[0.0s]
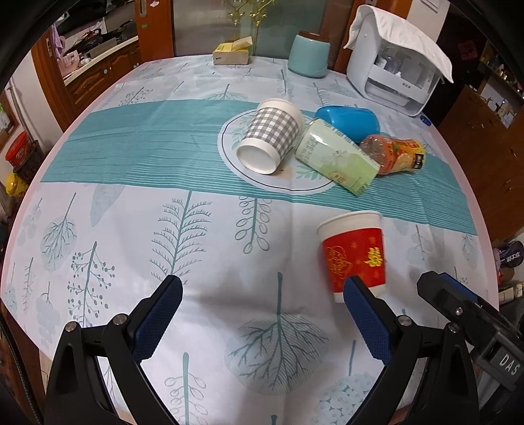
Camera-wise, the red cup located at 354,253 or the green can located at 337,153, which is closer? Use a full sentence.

Weighing the red cup located at 354,253 against the green can located at 337,153 for camera distance, the nearer is the red cup.

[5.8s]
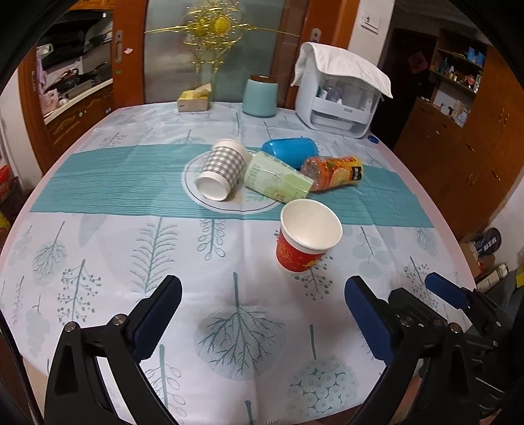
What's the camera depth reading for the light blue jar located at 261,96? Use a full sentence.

The depth of the light blue jar located at 261,96 is 54.0 cm.

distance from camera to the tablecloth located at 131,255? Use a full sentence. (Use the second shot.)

In camera coordinates, the tablecloth located at 131,255 has a depth of 22.8 cm.

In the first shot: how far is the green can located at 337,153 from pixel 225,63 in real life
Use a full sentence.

Pixel 225,63 and the green can located at 337,153 are 47.9 cm apart.

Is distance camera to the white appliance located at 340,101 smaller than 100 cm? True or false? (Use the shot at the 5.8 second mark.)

true

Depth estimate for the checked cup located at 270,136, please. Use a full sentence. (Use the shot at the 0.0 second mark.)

The camera is separated from the checked cup located at 270,136 by 21.4 cm.

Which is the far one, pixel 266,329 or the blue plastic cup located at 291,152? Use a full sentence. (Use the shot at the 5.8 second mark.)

Comparing the blue plastic cup located at 291,152 and pixel 266,329, the more distant object is the blue plastic cup located at 291,152.

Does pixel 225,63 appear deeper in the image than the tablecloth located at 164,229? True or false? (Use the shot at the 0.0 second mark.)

true

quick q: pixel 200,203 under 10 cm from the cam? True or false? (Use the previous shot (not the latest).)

false

